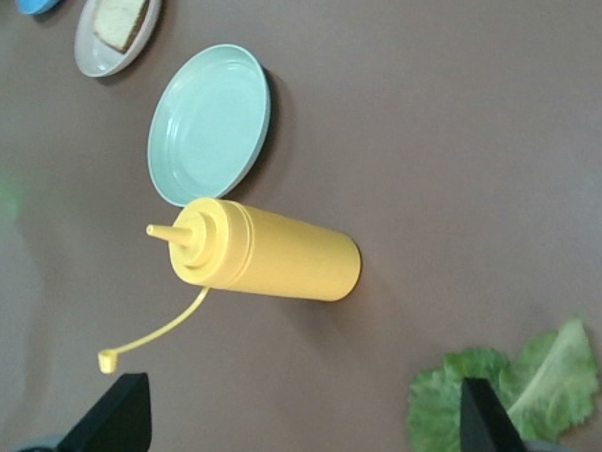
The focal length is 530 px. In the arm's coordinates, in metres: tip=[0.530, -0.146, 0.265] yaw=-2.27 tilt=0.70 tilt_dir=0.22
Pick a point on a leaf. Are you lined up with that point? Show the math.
Leaf: pixel (547, 389)
Spot straight below the gripper: (532, 366)
Error right in the picture ~ 0.010 m
Error up in the picture ~ -0.015 m
Picture right, in the arm's axes = (cos(yaw), sin(yaw)) = (cos(-2.27), sin(-2.27)) = (-0.644, -0.765)
Picture up, in the arm's axes = (-sin(yaw), cos(yaw)) = (0.765, -0.644)
Move = error right * picture right + error up * picture up = 0.010 * (-0.644, -0.765) + (-0.015) * (0.765, -0.644) = (-0.018, 0.002) m
Goal = tip + move = (0.530, -0.146) + (-0.018, 0.002) = (0.512, -0.144) m
Length of the move = sqrt((-0.018)**2 + 0.002**2) = 0.018 m
Lined up (within 0.02 m)? 0.018 < 0.02, so yes
